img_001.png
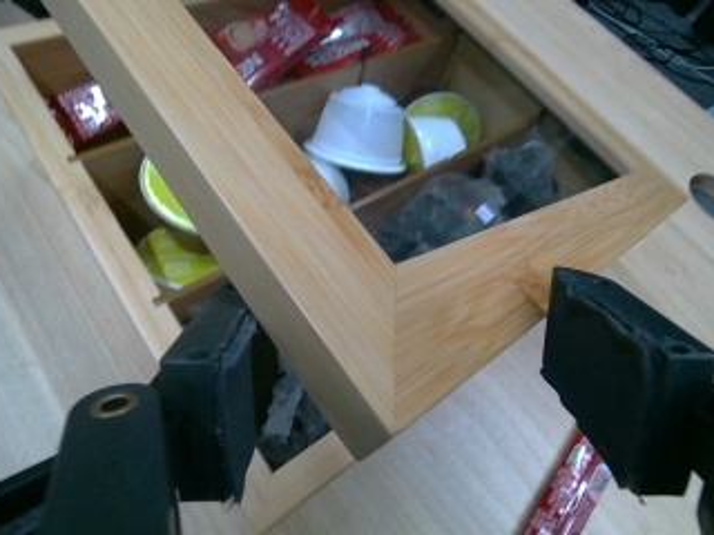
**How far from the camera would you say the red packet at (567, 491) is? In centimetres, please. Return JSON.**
{"value_cm": 22.3}

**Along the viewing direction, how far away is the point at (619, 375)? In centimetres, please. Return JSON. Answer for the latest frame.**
{"value_cm": 7.5}

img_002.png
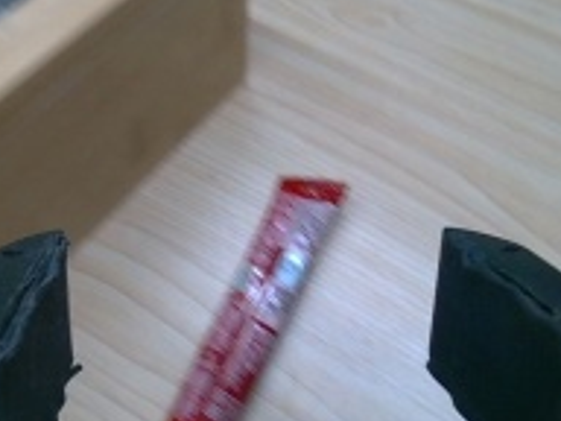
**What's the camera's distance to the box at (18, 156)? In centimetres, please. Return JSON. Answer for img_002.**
{"value_cm": 18.2}

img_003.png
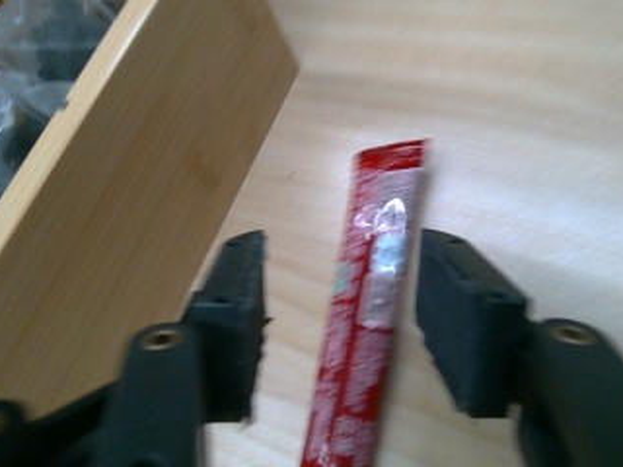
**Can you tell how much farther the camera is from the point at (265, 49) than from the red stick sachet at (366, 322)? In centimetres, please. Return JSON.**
{"value_cm": 4.0}

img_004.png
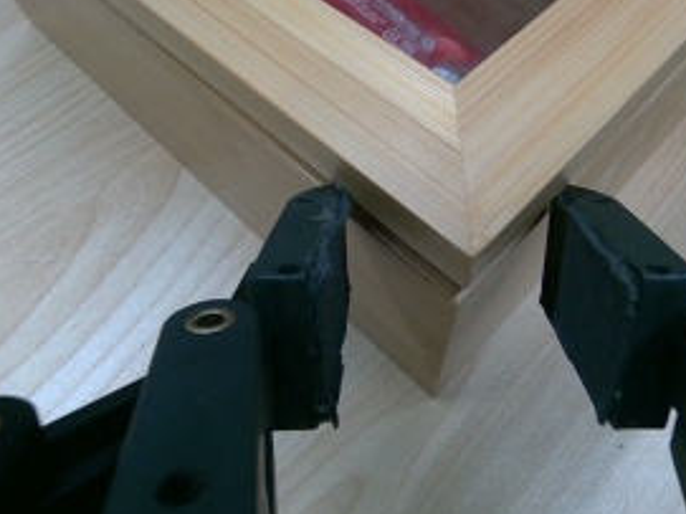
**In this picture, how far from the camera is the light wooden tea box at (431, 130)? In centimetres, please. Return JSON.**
{"value_cm": 8.8}

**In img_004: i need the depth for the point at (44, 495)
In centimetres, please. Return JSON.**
{"value_cm": 6.6}

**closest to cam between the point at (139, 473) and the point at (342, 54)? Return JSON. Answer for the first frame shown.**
{"value": "point at (139, 473)"}

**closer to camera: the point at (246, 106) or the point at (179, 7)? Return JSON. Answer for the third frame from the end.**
{"value": "point at (179, 7)"}

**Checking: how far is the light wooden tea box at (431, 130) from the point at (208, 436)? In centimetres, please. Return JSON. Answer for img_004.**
{"value_cm": 5.7}

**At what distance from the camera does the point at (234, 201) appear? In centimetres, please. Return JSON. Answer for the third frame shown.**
{"value_cm": 17.8}

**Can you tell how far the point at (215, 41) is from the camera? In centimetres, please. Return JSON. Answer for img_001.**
{"value_cm": 24.9}

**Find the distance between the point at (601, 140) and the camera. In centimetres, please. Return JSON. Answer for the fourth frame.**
{"value_cm": 9.4}

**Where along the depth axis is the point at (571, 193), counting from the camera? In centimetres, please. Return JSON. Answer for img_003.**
{"value_cm": 13.6}

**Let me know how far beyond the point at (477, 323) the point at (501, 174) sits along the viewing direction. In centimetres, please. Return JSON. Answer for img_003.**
{"value_cm": 7.4}

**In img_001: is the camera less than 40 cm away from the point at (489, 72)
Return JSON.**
{"value": true}

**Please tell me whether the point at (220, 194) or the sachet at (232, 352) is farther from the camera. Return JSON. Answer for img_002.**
{"value": "point at (220, 194)"}

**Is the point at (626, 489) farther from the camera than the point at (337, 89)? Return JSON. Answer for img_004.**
{"value": true}

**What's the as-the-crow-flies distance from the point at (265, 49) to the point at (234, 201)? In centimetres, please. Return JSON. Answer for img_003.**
{"value_cm": 6.3}

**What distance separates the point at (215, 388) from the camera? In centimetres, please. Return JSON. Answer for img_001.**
{"value_cm": 6.7}

